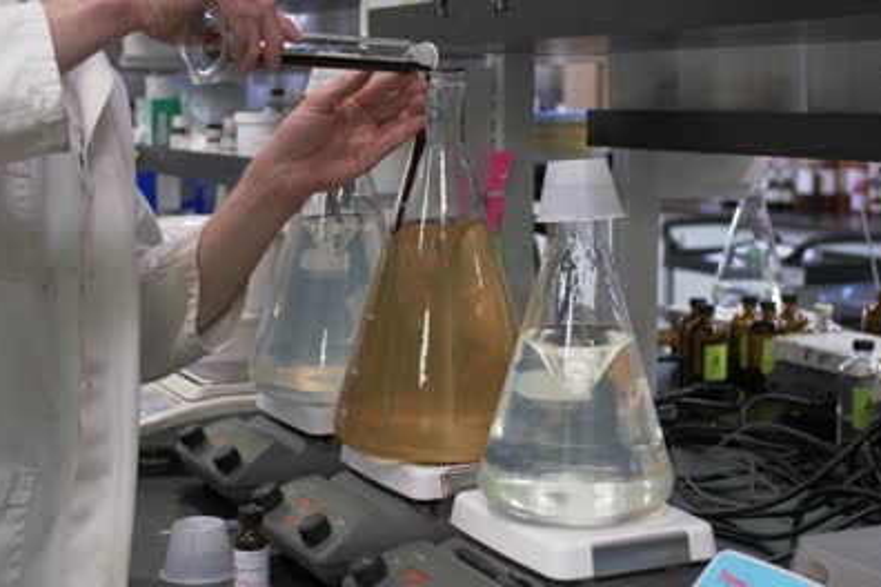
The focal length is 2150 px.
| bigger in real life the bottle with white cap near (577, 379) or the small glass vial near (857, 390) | The bottle with white cap. |
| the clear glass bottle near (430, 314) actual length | 0.36 m. |
